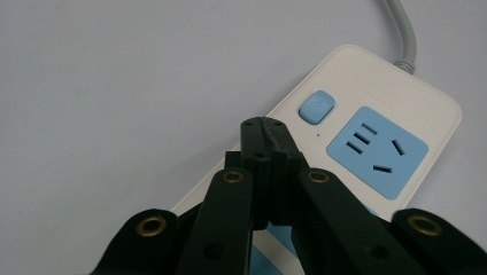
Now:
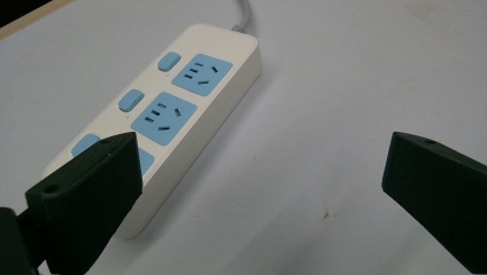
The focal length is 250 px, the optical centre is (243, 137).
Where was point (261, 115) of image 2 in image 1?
hidden
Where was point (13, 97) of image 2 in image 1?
[43, 77]
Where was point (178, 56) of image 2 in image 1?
[332, 102]
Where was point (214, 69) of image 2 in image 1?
[397, 146]
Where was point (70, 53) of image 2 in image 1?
[128, 24]
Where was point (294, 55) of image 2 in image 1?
[473, 124]
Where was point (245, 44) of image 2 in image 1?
[443, 111]
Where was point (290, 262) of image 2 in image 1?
out of view
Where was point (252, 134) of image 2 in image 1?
hidden
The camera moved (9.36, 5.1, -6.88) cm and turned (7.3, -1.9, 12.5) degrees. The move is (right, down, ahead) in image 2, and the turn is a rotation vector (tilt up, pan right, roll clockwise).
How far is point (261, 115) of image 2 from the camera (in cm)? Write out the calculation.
Same point in image 1: hidden, so can't triangulate
Depth ~ 18.5 cm
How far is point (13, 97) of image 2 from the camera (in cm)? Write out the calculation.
Same point in image 1: (43, 77)
Lens distortion: small
Without the rotation = (43, 77) rotated by (-7.3, 1.9, -12.5) degrees = (54, 153)
Shift in y = 153 - 97 = 56 px
Pixels from centre = 153 - 137 = 16 px
Depth = (focal length * move down - pixels from centre * move ahead) / shift = (250 * 5.1 - 16 * (-6.88)) / 56 = (1275 - (-110.08)) / 56 = 1385.08 / 56 = 24.7 cm
